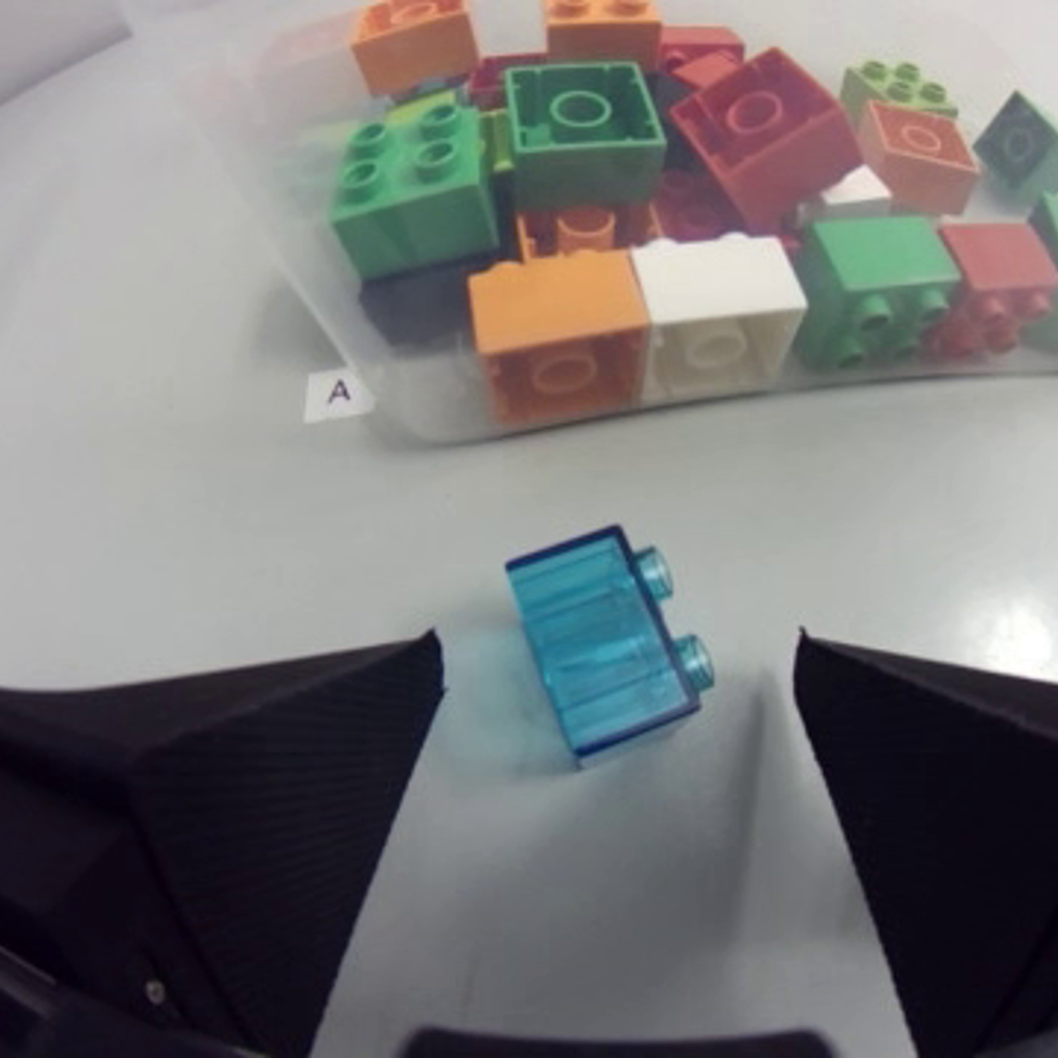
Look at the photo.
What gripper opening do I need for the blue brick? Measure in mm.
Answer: 20 millimeters
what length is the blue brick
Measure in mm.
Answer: 31 millimeters
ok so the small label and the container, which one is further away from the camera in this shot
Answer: the small label
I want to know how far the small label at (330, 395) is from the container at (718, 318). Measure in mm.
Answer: 93 millimeters
